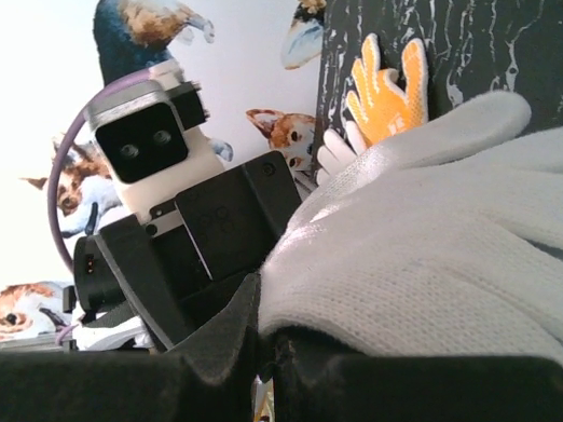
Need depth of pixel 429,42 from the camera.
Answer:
41.8 centimeters.
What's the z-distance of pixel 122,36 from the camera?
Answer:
62.0 centimeters.
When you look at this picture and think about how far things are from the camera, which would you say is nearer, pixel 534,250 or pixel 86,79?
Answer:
Pixel 534,250.
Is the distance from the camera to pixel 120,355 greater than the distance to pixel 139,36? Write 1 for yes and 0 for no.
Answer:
0
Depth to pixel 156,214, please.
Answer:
21.7 centimeters.
